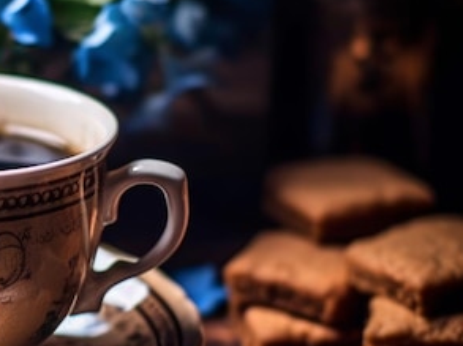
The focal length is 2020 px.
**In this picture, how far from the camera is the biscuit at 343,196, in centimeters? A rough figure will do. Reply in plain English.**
The biscuit at 343,196 lies at roughly 64 cm from the camera.

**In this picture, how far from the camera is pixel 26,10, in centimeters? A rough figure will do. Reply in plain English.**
Pixel 26,10 lies at roughly 62 cm from the camera.

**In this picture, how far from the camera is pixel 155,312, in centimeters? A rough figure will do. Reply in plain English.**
Pixel 155,312 lies at roughly 60 cm from the camera.

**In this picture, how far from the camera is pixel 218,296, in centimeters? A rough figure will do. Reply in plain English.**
Pixel 218,296 lies at roughly 64 cm from the camera.

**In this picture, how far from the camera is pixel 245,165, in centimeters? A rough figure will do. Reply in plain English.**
Pixel 245,165 lies at roughly 74 cm from the camera.

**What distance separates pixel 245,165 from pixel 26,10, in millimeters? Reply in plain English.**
Between pixel 245,165 and pixel 26,10, the distance is 154 mm.

